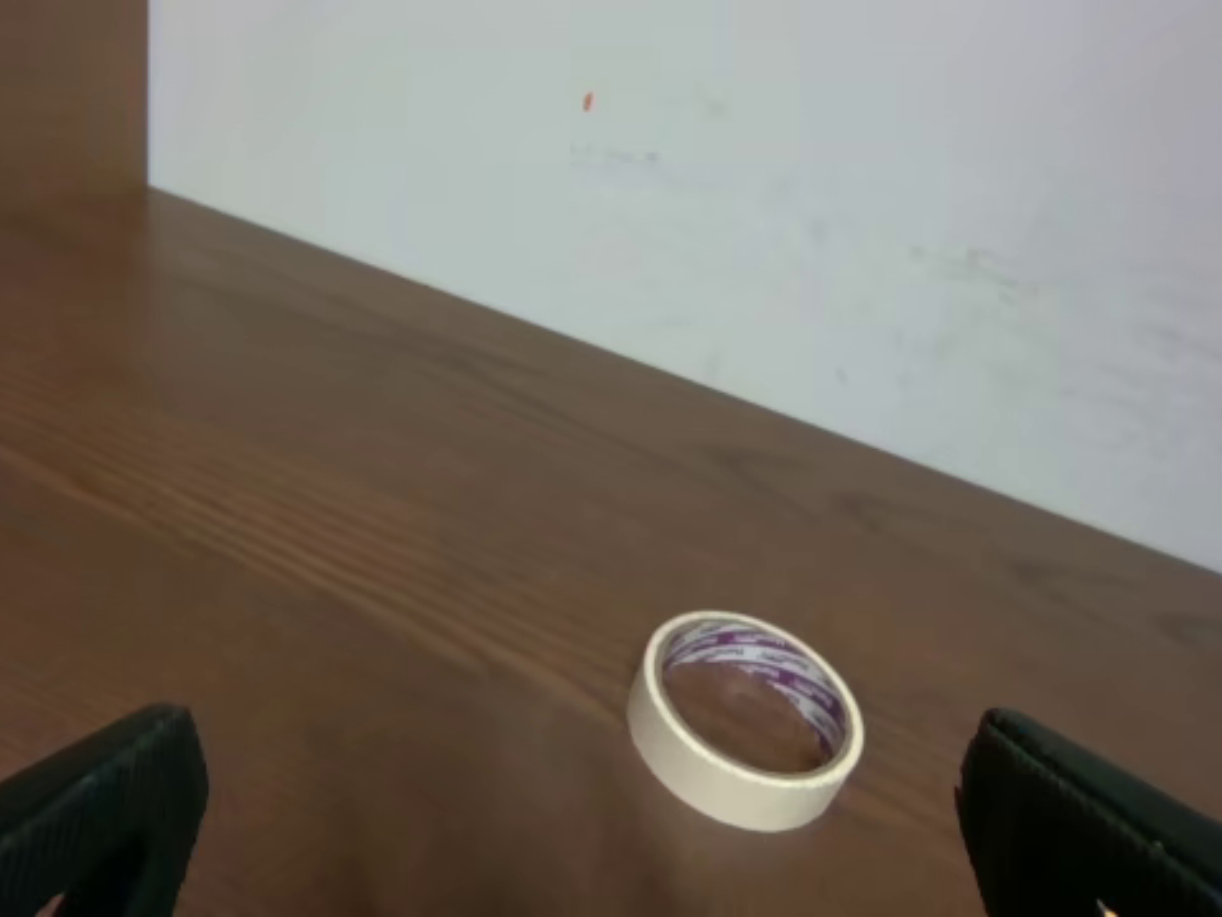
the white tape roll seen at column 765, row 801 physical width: 8.3 cm.
